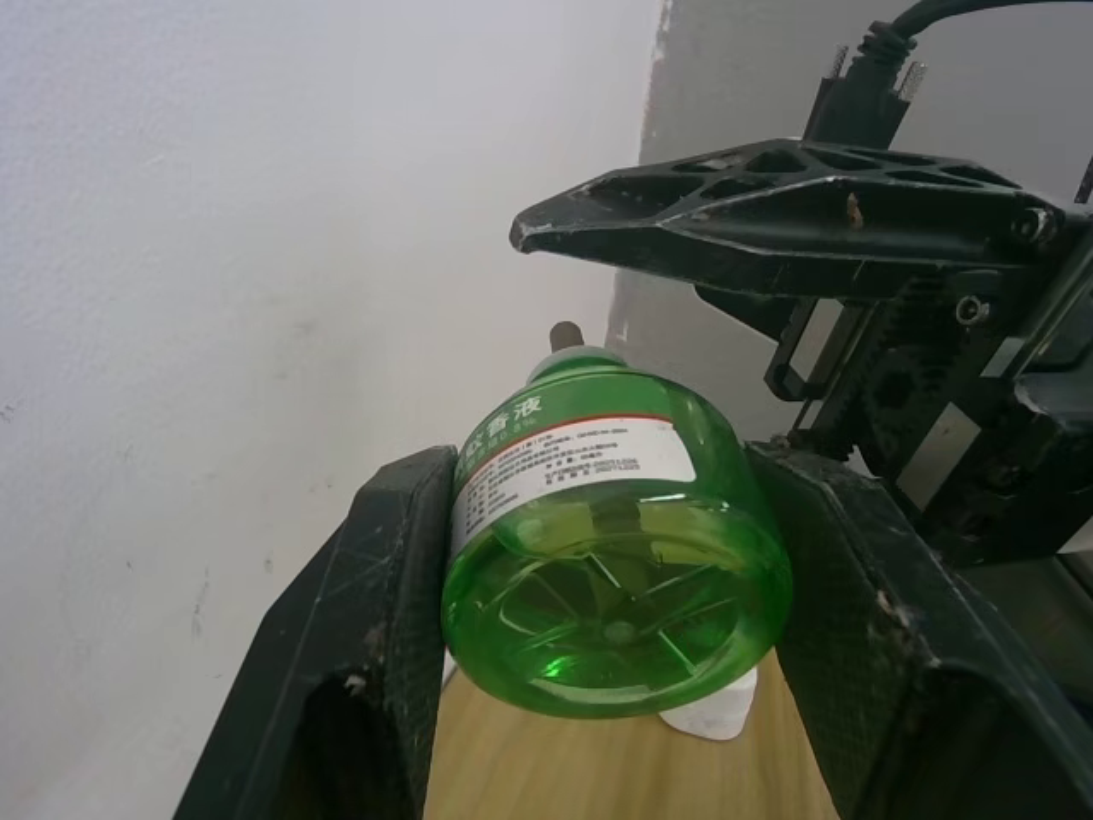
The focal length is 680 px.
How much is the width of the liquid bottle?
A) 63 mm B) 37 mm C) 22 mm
B) 37 mm
